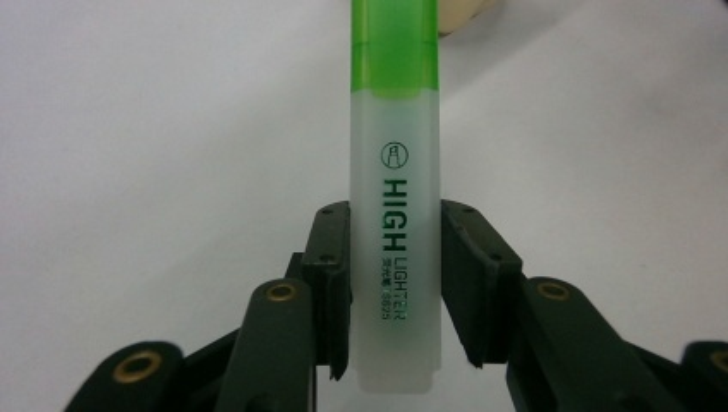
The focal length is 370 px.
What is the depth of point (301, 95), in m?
0.198
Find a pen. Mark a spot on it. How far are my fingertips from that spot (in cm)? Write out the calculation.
Where the fingertips would meet: pixel (395, 230), depth ≈ 11.4 cm
Pen: pixel (395, 98), depth ≈ 8.6 cm
Forward = object depth - fingertip depth = 8.6 - 11.4 = -2.8 cm
Right of the fingertips ≈ -0.2 cm
Down from the fingertips ≈ -3.2 cm
Distance = √(forward² + right² + down²) = √((-2.8)² + (-0.2)² + (-3.2)²) = 4.3 cm
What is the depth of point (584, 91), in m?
0.207
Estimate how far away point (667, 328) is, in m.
0.159
